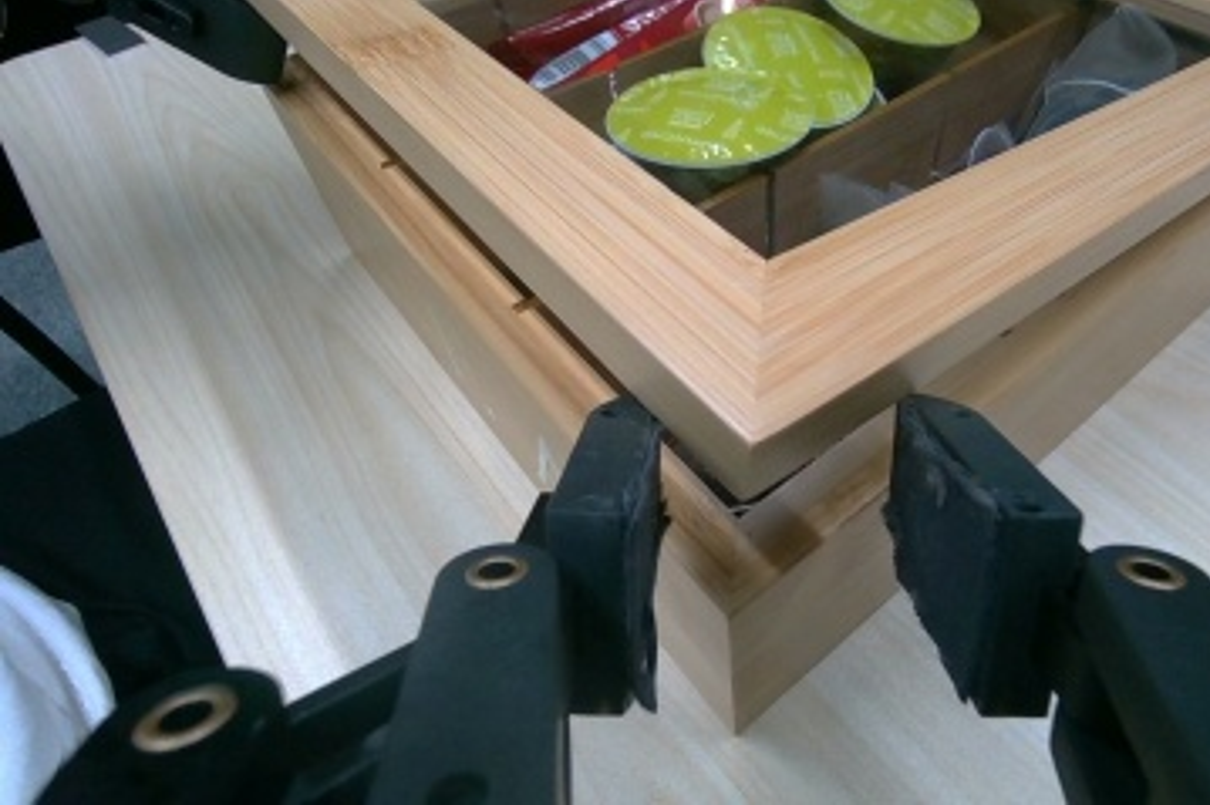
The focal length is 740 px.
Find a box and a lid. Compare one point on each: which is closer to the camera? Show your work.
Box: at (999, 294), depth ≈ 9.9 cm
Lid: at (696, 119), depth ≈ 18.2 cm
Depths: 9.9 < 18.2
Closer: box
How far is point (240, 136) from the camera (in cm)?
33.7
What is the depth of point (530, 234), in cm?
10.4
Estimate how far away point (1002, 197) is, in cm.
12.3
